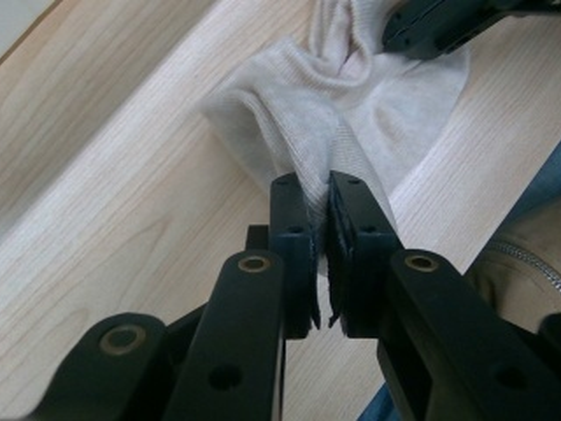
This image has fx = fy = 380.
| closest between the sock at (328, 113) and pixel (123, 228) | The sock at (328, 113) |
| closest between pixel (85, 239) and pixel (512, 111) | Pixel (85, 239) |
| closest between pixel (470, 132) and pixel (419, 290) | Pixel (419, 290) |
